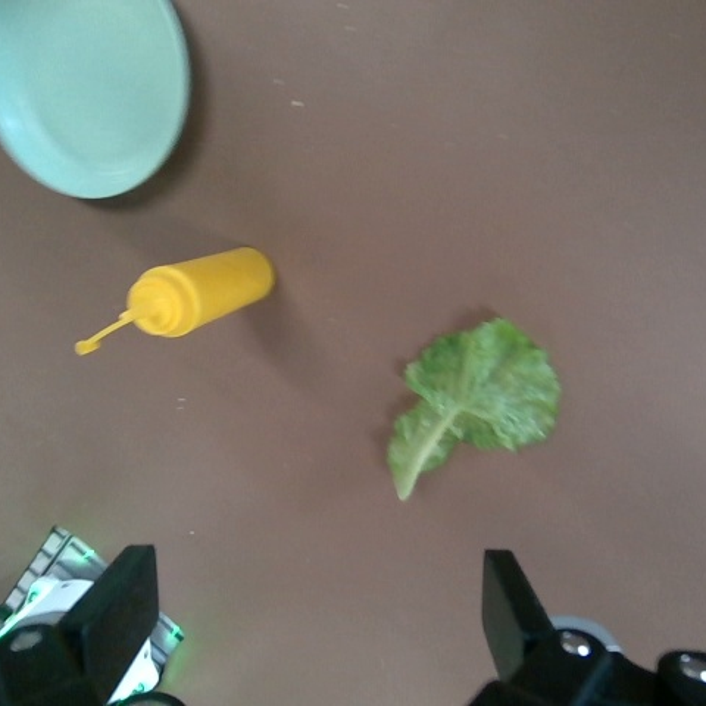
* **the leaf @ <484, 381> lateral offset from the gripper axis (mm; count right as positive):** 111
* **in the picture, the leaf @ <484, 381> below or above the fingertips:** above
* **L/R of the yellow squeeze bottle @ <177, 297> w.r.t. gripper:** left
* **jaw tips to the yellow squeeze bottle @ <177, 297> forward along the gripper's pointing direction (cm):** 20.9
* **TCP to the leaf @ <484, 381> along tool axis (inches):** 11.6
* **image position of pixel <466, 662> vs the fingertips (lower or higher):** lower
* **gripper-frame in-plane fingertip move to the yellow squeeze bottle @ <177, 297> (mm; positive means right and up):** -105, 73
